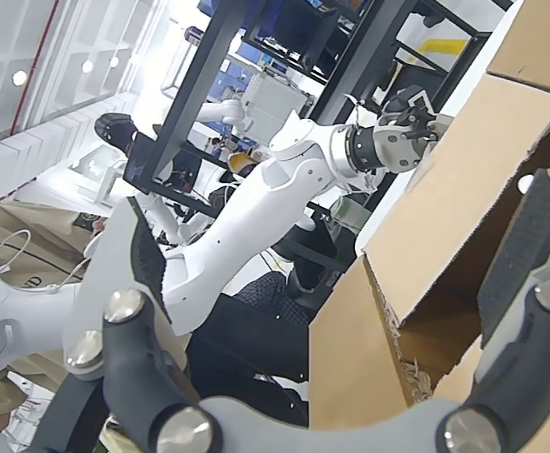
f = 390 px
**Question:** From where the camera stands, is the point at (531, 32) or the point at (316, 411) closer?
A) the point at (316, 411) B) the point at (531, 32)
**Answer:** B

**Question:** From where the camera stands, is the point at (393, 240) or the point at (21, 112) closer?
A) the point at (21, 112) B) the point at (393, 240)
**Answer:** B

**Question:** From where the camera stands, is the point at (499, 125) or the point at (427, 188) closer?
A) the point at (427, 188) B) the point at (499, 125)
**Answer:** B

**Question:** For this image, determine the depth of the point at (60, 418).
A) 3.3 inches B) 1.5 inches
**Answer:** A

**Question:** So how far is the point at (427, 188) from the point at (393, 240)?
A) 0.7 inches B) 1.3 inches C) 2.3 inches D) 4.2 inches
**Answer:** C

